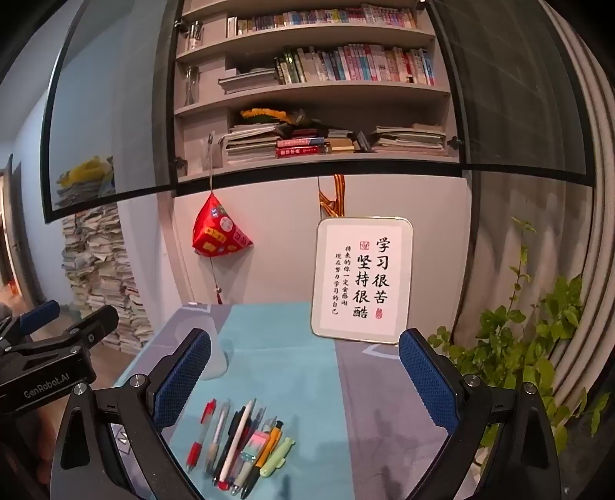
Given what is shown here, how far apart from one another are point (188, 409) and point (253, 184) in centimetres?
63.4

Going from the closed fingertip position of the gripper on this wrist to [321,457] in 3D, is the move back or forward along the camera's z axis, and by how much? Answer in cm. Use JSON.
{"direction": "forward", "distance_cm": 9.1}

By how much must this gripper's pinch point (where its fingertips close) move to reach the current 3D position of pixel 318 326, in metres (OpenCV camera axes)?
(0.024, 0.092, 0.338)

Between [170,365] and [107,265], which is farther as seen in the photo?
[107,265]

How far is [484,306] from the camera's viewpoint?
71.5 cm

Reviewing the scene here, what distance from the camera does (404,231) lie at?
423mm

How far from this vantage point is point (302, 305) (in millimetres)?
594

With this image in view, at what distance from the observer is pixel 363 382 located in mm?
339

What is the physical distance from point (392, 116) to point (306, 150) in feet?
1.559

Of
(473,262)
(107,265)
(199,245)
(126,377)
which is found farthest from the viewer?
(107,265)

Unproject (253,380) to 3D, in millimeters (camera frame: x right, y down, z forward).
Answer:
(-88, 200, 361)

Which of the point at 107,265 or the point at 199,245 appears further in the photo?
the point at 107,265

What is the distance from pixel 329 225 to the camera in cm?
47.6

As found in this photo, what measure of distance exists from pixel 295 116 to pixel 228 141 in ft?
0.841

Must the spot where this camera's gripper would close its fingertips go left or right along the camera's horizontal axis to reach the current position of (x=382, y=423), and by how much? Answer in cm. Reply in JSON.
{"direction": "right", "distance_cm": 10.4}

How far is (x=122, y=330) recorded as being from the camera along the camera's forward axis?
1044mm

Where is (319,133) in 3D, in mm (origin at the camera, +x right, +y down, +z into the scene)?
(54, -493, 810)

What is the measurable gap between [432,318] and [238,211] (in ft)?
2.734

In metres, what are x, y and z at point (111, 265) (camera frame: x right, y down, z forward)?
(-0.975, 0.014, 0.895)

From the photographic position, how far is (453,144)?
647 mm

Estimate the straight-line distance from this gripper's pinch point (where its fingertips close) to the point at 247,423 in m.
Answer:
0.250

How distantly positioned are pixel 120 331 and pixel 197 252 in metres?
0.939

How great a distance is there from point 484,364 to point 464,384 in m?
0.524

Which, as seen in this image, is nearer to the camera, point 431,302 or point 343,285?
point 343,285

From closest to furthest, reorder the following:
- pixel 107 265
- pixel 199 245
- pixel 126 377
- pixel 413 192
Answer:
pixel 126 377, pixel 199 245, pixel 413 192, pixel 107 265

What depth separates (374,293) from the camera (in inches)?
17.08

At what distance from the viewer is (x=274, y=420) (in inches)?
11.06
